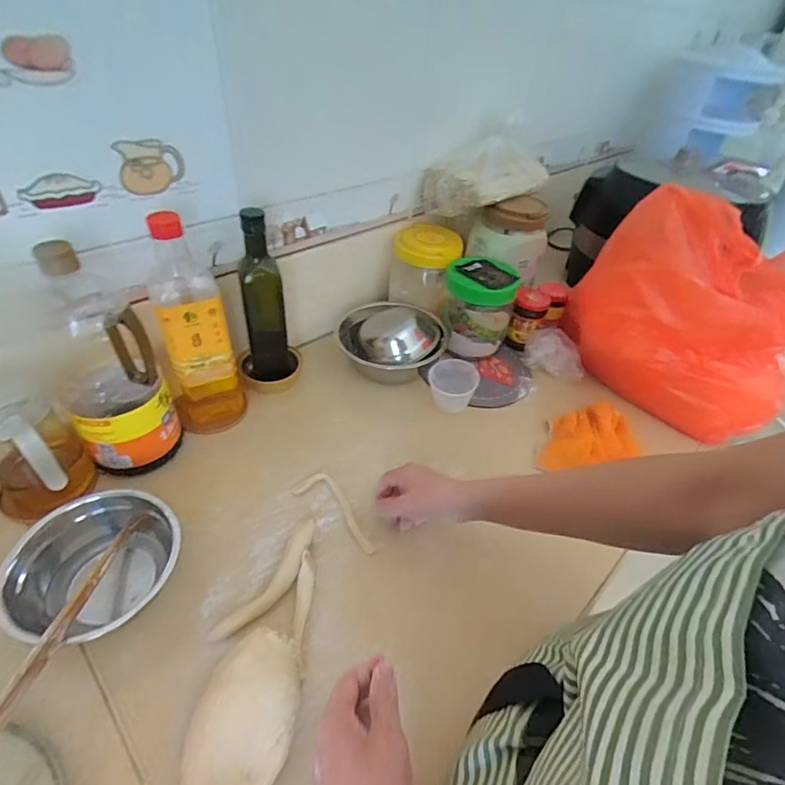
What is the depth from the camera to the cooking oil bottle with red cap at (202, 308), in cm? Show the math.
Edge pixels: (162, 210), (219, 431)
True size across the line of sight ≈ 29.5 cm
Size in pixels = √((219 − 162)² + (431 − 210)²) = 228 px
Focal length ≈ 450 px
Depth = focal length × true size ÷ size in pixels = 450 × 29.5 ÷ 228 = 58.2 cm
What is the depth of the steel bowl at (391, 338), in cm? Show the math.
Edge pixels: (337, 341), (446, 341)
True size across the line of sight ≈ 18.5 cm
Size in pixels = 446 − 337 = 109 px
Depth = focal length × true size ÷ size in pixels = 450 × 18.5 ÷ 109 = 76.4 cm
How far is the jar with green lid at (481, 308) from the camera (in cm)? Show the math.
Edge pixels: (480, 257), (480, 359)
True size across the line of sight ≈ 17.8 cm
Size in pixels = 359 − 257 = 102 px
Depth = focal length × true size ÷ size in pixels = 450 × 17.8 ÷ 102 = 78.5 cm
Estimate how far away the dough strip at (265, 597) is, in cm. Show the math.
Edge pixels: (314, 519), (213, 642)
True size across the line of sight ≈ 17.1 cm
Size in pixels = √((314 − 213)² + (642 − 519)²) = 159 px
Depth = focal length × true size ÷ size in pixels = 450 × 17.1 ÷ 159 = 48.4 cm
